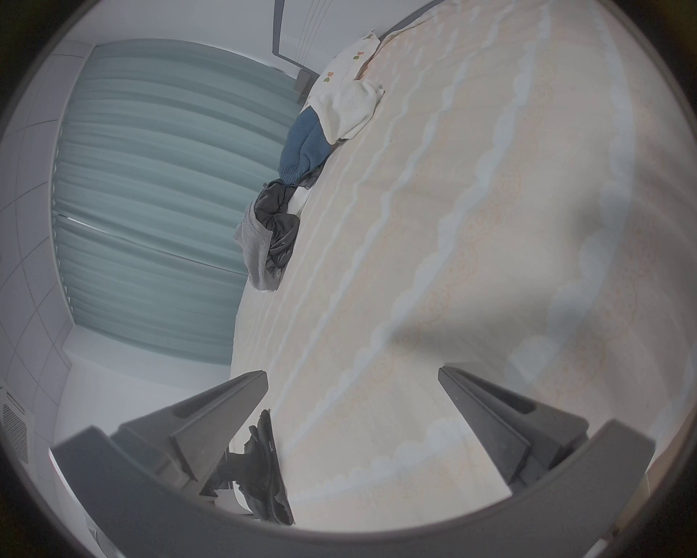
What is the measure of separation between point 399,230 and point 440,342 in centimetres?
8.8

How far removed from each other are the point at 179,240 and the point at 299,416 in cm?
182.9

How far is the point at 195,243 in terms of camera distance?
134.4 cm

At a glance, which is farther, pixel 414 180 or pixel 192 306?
pixel 192 306

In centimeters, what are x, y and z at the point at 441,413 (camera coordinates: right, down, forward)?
(5.1, 7.2, 8.3)

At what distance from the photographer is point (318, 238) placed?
28.4 centimetres

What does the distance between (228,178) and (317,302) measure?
1529mm

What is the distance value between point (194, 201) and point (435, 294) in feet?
5.805

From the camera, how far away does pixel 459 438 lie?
0.070 metres

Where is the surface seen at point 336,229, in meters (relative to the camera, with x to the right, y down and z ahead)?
(-0.016, -0.065, 0.240)

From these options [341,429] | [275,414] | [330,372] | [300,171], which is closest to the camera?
[341,429]

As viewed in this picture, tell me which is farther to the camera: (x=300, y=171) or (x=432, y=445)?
(x=300, y=171)

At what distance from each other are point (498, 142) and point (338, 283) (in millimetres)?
184

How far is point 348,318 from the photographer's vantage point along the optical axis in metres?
0.172

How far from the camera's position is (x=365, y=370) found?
0.448 ft

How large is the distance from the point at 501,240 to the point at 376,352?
0.353 ft

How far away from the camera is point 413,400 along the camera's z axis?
9.8 centimetres

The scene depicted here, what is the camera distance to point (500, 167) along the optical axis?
3.19 inches

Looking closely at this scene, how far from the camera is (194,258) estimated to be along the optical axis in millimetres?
1404

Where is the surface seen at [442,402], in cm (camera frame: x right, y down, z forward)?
(5.1, 6.7, 8.5)

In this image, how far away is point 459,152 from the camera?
0.107 m

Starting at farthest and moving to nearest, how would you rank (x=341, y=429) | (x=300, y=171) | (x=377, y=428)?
1. (x=300, y=171)
2. (x=341, y=429)
3. (x=377, y=428)

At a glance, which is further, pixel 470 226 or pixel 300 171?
pixel 300 171
